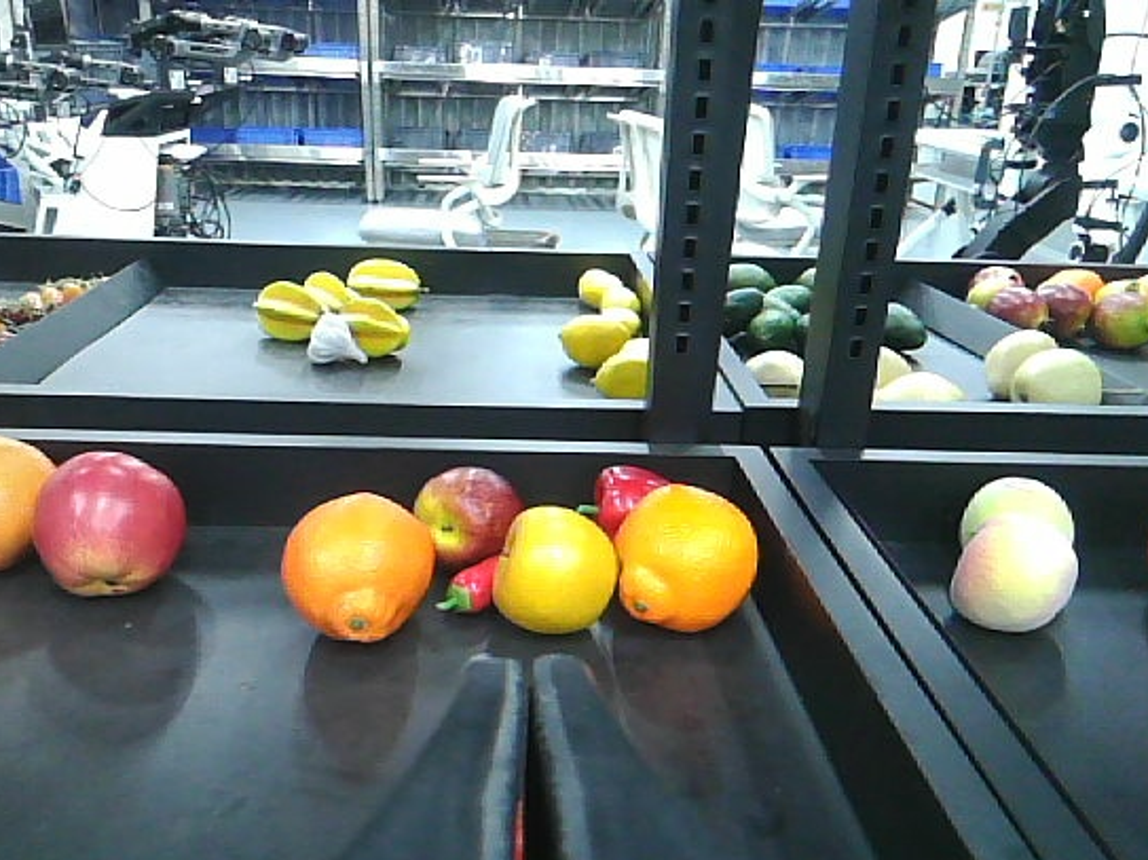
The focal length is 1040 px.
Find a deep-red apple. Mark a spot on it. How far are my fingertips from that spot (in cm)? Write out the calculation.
Where the fingertips would meet: pixel (526, 739), depth ≈ 12.0 cm
Deep-red apple: pixel (108, 512), depth ≈ 67.8 cm
Ahead = object depth - fingertip depth = 67.8 - 12.0 = 55.8 cm
Right of the fingertips ≈ -26.8 cm
Down from the fingertips ≈ -0.8 cm
Straight-line distance = sqrt(ahead^2 + right^2 + down^2) = sqrt(55.8^2 + (-26.8)^2 + (-0.8)^2) = 61.9 cm
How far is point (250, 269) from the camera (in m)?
1.548
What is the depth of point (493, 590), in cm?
68.9
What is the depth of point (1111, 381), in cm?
111.6
